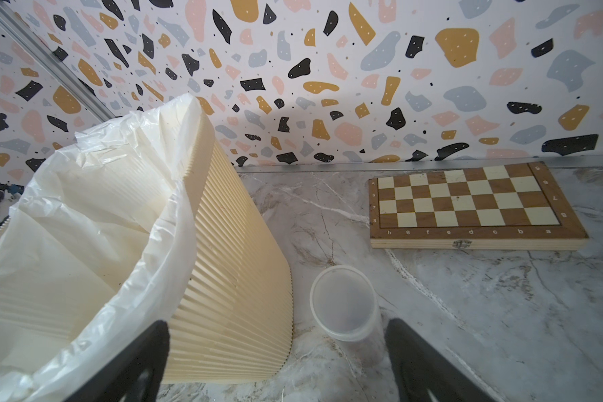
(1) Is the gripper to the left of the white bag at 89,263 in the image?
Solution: no
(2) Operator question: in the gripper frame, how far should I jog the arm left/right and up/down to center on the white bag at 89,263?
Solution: Left: 24.2 centimeters, then down: 10.7 centimeters.
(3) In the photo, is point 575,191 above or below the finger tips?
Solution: Above.
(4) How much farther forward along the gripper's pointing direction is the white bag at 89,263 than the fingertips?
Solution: About 16.2 centimeters.
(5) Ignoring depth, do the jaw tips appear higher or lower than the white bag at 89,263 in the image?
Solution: Lower.
